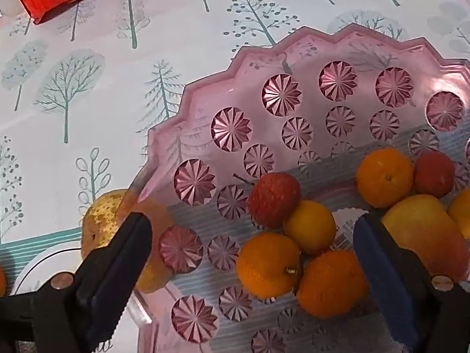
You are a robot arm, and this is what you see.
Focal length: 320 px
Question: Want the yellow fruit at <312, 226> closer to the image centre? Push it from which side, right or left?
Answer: right

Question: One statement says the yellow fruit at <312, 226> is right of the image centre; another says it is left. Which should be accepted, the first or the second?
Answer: the first

